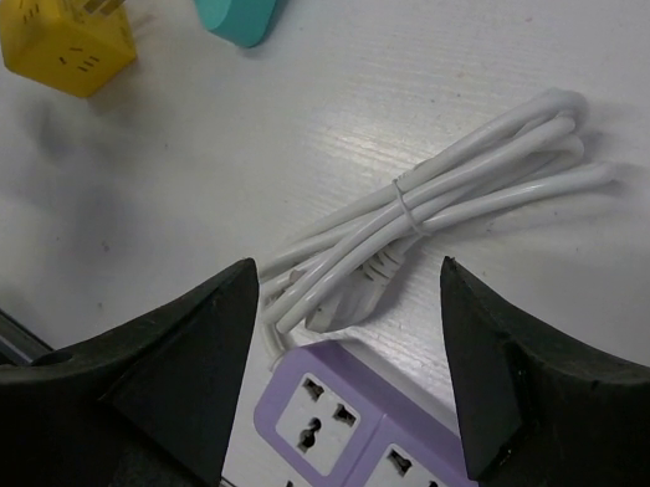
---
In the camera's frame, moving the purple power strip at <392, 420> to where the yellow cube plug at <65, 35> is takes 20.5 centimeters left, 20.4 centimeters up and 10.5 centimeters forward.
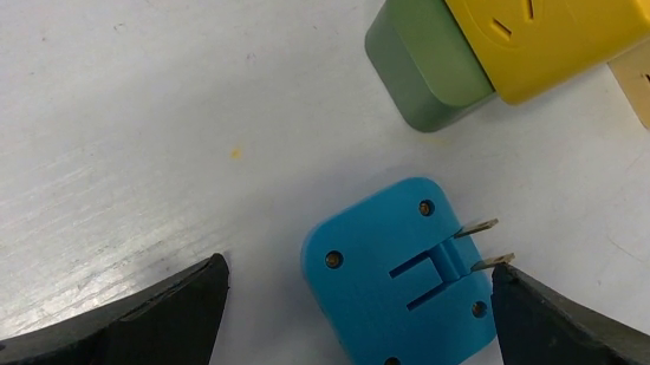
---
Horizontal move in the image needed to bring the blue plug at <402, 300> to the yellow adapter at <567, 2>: right.
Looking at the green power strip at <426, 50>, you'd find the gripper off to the left in this shot.
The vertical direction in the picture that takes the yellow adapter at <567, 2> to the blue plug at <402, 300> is down.
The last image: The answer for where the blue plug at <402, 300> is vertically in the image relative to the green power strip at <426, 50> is down.
